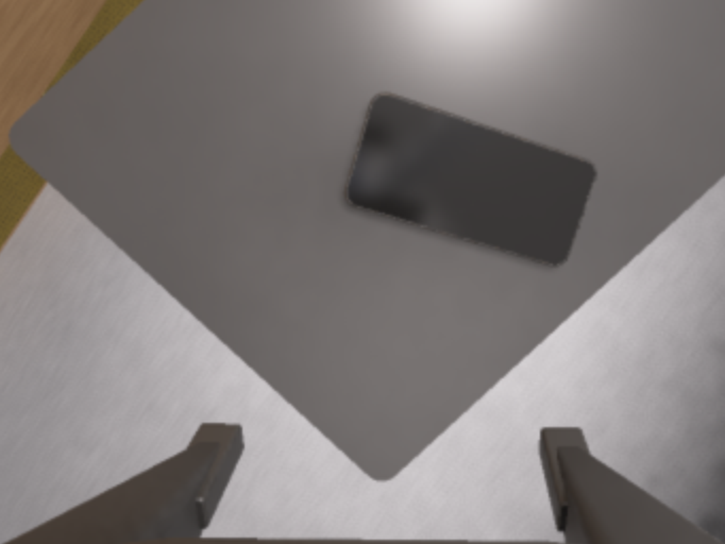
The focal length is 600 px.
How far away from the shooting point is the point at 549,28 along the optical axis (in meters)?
0.336

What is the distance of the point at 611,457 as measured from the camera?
0.397m

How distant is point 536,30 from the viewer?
0.336m

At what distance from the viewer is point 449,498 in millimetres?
403

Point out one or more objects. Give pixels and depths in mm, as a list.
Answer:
- phone [468, 181]: 348 mm

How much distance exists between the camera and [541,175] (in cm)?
34.6

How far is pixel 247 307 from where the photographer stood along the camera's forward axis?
374 millimetres

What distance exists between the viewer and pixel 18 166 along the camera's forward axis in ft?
3.427

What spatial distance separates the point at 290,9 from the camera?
336mm
